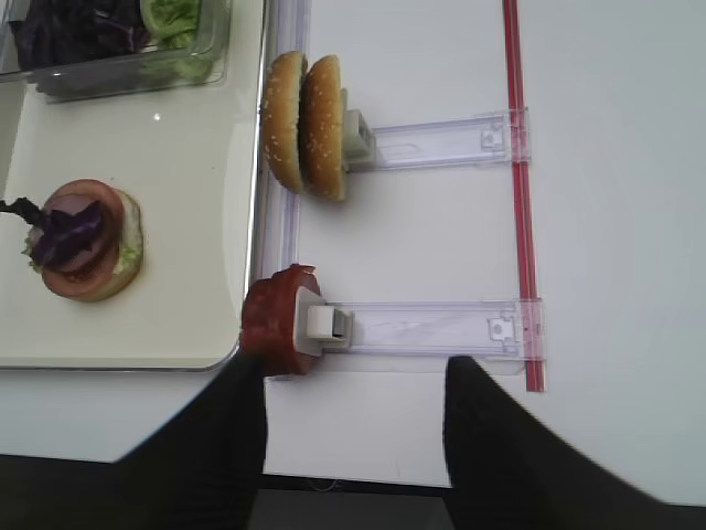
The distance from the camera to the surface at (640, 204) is 34.1 centimeters.
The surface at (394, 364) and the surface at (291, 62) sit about 19.9 centimeters from each other.
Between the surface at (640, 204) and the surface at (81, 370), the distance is 38.7 centimeters.
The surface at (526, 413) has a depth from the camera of 9.2 centimeters.
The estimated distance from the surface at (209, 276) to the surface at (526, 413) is 33.5 centimeters.
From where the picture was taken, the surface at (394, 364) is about 35.0 centimeters away.
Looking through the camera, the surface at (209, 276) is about 39.8 centimeters away.
